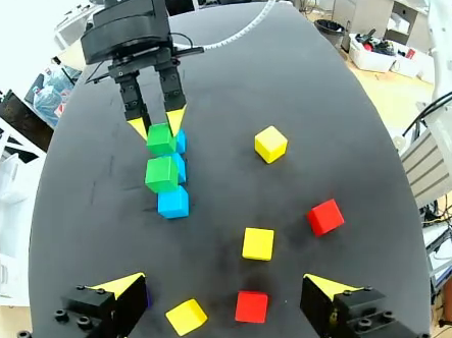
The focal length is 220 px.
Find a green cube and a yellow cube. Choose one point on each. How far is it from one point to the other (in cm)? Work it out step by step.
Green cube: at (162, 173), depth ~ 22.6 cm
Yellow cube: at (270, 144), depth ~ 25.1 cm
Difference across the image ~ 13.0 cm
Depth difference = 25.1 - 22.6 = 2.5 cm
Straight-line distance = sqrt(difference across the image**2 + depth difference**2) = sqrt(13.0**2 + 2.5**2) = 13.2 cm
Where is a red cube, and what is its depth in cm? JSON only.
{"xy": [252, 301], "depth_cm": 19.6}
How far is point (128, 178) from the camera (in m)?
0.301
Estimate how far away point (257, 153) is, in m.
0.285
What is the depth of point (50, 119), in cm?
142.0
